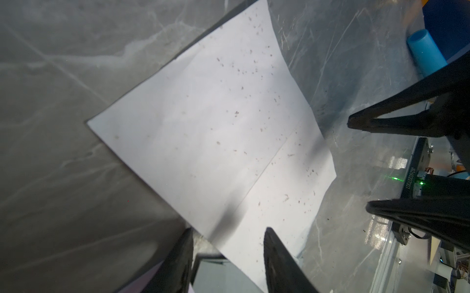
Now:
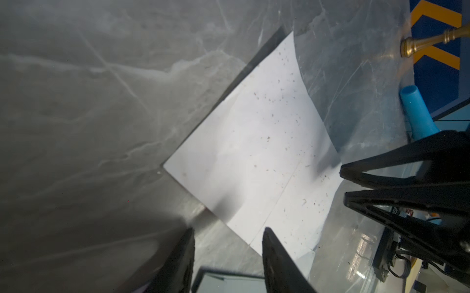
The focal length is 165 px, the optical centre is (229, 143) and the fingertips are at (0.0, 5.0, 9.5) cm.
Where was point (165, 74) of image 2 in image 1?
[118, 58]
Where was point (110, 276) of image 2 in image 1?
[99, 275]
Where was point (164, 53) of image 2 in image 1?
[112, 34]
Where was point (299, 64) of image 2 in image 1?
[278, 26]
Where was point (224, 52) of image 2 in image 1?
[185, 23]
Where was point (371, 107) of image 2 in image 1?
[373, 62]
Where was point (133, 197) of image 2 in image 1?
[108, 194]
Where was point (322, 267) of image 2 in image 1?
[334, 238]
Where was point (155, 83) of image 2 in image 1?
[108, 71]
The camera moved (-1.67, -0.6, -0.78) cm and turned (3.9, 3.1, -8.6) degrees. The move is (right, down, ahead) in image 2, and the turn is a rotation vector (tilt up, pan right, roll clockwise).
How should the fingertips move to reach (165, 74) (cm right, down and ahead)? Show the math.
In image 1: (118, 58)
Lens distortion: small
Without the rotation = (118, 58) rotated by (-3.9, -3.1, 8.6) degrees = (122, 53)
Shift in x = 122 - 165 = -43 px
Pixels from centre = 122 - 229 = -107 px
Depth = (focal length * move right - pixels from centre * move ahead) / shift = (165 * (-1.67) - (-107) * (-0.78)) / (-43) = (-275.55 - 83.46) / (-43) = -359.01 / (-43) = 8.3 cm
Right of the camera: about -3.3 cm
Down from the camera: about -3.3 cm
From the fingertips = (right, down, depth) - fingertips = (-3.3, -3.3, 8.3) - (0.0, 5.0, 9.5) = (-3.3, -8.3, -1.2) cm
Between the fingers? no
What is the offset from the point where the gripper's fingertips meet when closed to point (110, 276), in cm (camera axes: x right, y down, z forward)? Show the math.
In image 1: (99, 275)
Lens distortion: small
Without the rotation = (99, 275) rotated by (-3.9, -3.1, 8.6) degrees = (54, 277)
Shift in x = 54 - 110 = -56 px
Pixels from centre = 54 - 229 = -175 px
Depth = (focal length * move right - pixels from centre * move ahead) / shift = (165 * (-1.67) - (-175) * (-0.78)) / (-56) = (-275.55 - 136.5) / (-56) = -412.05 / (-56) = 7.4 cm
Right of the camera: about -5.3 cm
Down from the camera: about 5.6 cm
From the fingertips = (right, down, depth) - fingertips = (-5.3, 5.6, 7.4) - (0.0, 5.0, 9.5) = (-5.3, 0.6, -2.1) cm
Between the fingers? no
